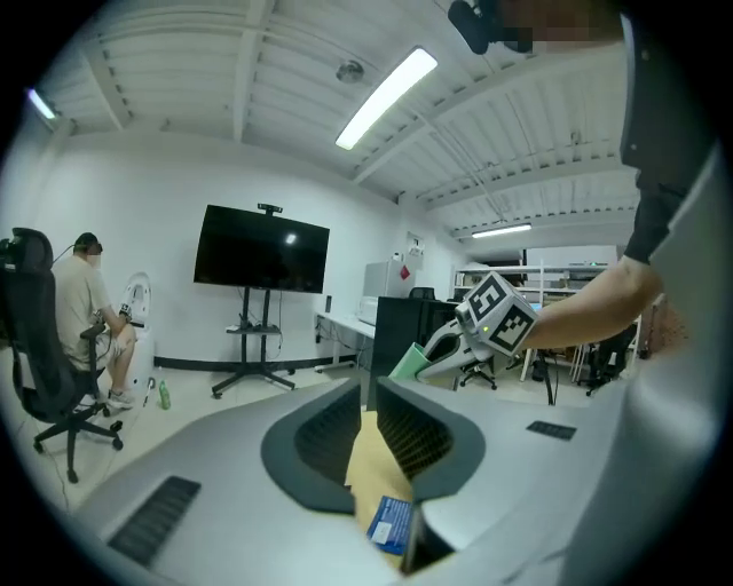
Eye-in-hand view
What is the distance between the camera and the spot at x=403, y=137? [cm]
247 cm
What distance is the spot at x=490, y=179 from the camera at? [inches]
134 in
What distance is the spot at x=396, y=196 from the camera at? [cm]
488 cm
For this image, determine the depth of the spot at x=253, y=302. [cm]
269 cm
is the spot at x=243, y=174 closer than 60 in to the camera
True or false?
False
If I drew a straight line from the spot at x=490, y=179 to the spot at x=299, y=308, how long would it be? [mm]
5519 mm
